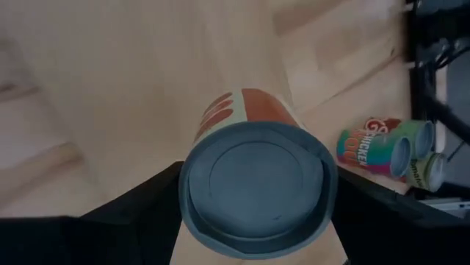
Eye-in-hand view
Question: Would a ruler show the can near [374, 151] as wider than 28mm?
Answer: yes

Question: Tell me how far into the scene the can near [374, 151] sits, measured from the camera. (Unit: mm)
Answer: 347mm

